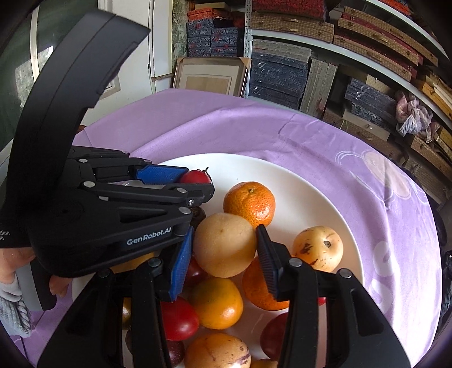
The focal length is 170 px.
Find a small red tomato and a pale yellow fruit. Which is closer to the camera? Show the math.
Small red tomato: at (193, 177), depth ≈ 16.0 cm
Pale yellow fruit: at (225, 242), depth ≈ 9.9 cm
Compare the depths: 9.9 < 16.0
Closer to the camera: pale yellow fruit
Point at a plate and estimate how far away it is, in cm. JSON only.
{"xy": [302, 207], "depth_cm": 16.3}
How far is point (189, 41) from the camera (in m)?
1.103
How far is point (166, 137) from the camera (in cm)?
28.2
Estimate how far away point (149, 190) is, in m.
0.093
